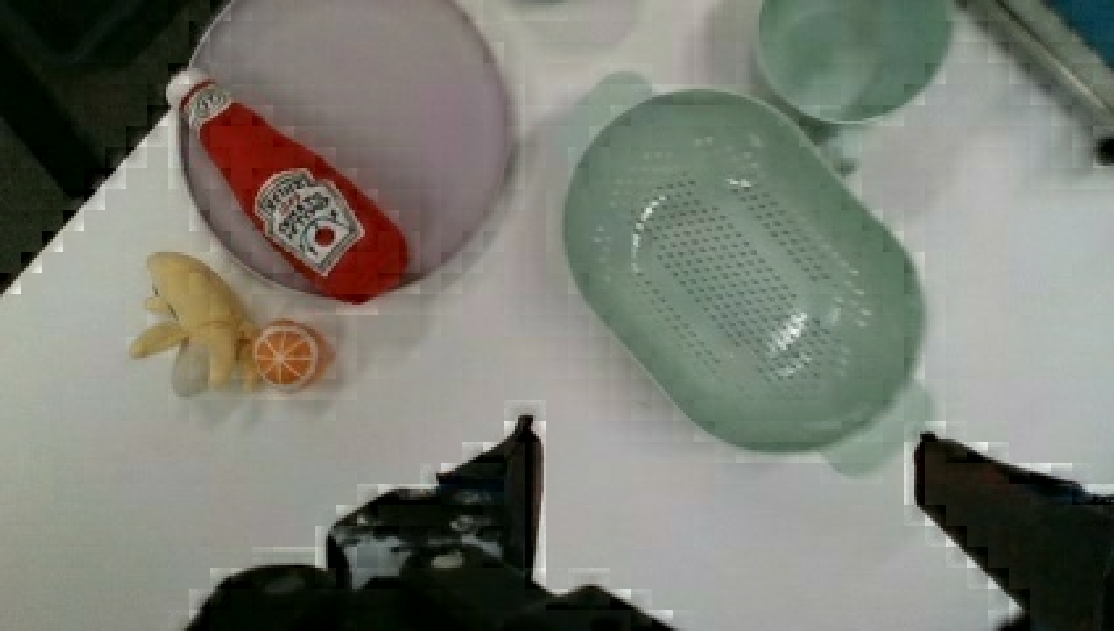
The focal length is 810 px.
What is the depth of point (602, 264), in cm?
52.5
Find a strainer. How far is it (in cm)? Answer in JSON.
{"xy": [744, 269], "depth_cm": 53.4}
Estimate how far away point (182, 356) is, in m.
0.548
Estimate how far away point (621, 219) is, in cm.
52.5
